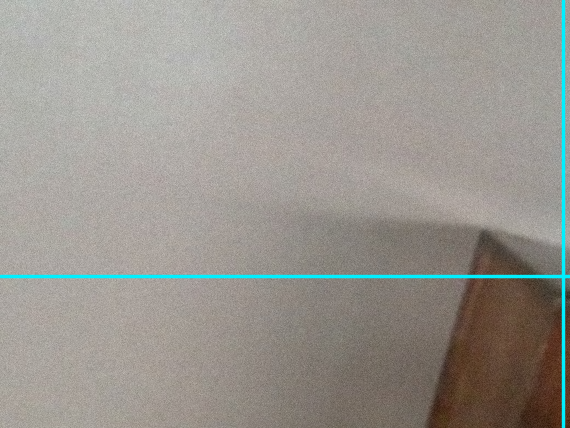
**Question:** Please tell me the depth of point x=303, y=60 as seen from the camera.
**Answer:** 576 millimetres.

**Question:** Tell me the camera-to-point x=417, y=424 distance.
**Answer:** 598 millimetres.

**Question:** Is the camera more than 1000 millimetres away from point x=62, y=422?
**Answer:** No.

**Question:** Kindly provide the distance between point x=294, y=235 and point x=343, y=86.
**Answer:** 107 millimetres.

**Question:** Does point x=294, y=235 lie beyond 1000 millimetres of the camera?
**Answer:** No.

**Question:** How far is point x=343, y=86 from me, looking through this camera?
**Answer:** 576 millimetres.

